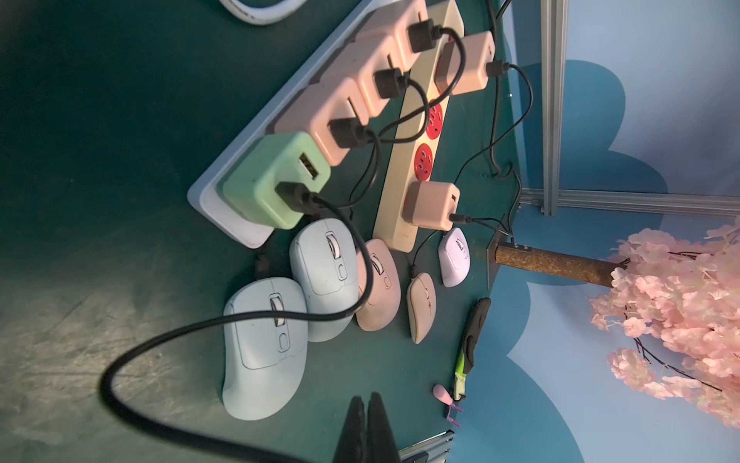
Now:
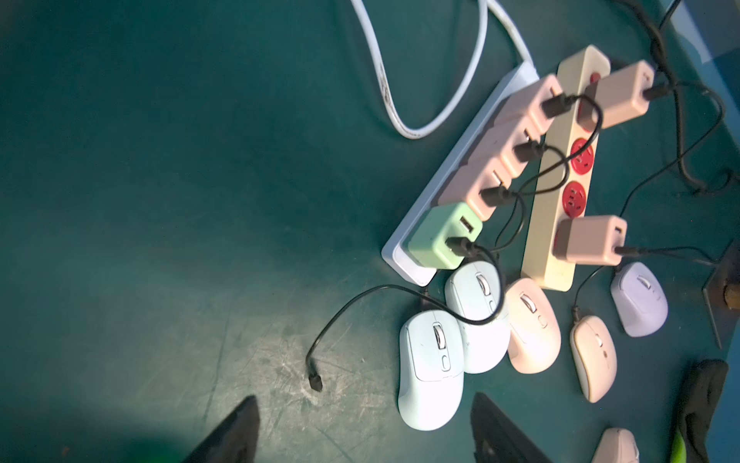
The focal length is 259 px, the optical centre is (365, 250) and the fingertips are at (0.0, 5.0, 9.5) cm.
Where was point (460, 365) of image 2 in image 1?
[302, 341]
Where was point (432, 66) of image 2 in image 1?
out of view
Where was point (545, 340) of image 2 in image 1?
[388, 299]
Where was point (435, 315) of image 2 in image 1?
[273, 284]
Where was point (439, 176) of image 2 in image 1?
[282, 93]
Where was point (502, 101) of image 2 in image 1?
[366, 15]
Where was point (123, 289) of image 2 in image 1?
out of view
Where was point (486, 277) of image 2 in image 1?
[337, 238]
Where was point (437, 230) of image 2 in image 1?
[264, 169]
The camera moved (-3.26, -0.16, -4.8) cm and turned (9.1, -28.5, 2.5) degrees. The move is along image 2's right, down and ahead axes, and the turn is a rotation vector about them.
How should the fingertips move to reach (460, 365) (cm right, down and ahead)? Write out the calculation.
In image 1: (302, 341)
Lens distortion: small
With the camera's turn undone = (302, 341) rotated by (-9.1, 28.5, -2.5) degrees = (439, 392)
Shift in y = 392 − 365 = 27 px
Pixels from centre = 392 − 250 = 142 px
Depth = (focal length × move down − pixels from centre × move ahead) / shift = (259 × (-0.16) − 142 × (-4.8)) / 27 = (-41.44 − (-681.6)) / 27 = 640.16 / 27 = 23.7 cm
Right of the camera ≈ 8.7 cm
Down from the camera ≈ 9.9 cm
From the fingertips = (right, down, depth) − fingertips = (8.7, 9.9, 23.7) − (0.0, 5.0, 9.5) = (8.7, 4.9, 14.2) cm
Would closing now pinch that exact spot? no
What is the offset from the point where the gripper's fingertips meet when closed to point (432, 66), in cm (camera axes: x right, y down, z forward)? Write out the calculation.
In image 1: out of view, so can't triangulate
Depth by eye ≈ 23.9 cm
Right of the camera ≈ 6.2 cm
Down from the camera ≈ -15.9 cm
From the fingertips = (right, down, depth) − fingertips = (6.2, -15.9, 23.9) − (0.0, 5.0, 9.5) = (6.2, -20.9, 14.4) cm
Would closing now pinch that exact spot? no
